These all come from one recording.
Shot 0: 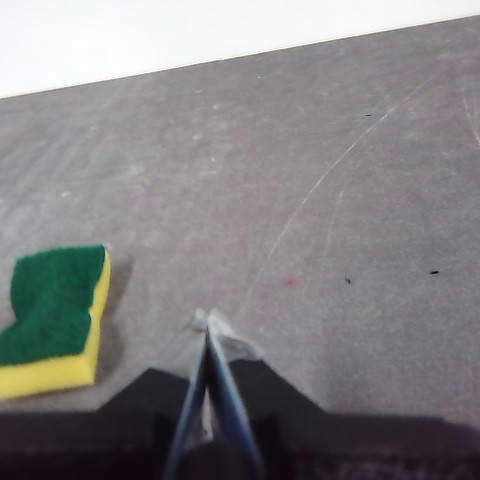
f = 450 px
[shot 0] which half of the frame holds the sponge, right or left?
left
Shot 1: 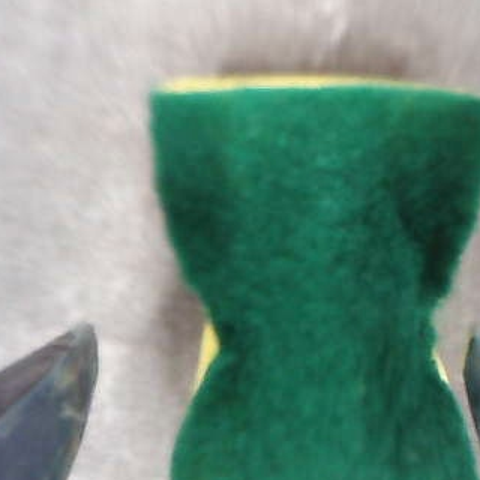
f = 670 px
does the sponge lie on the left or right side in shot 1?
right
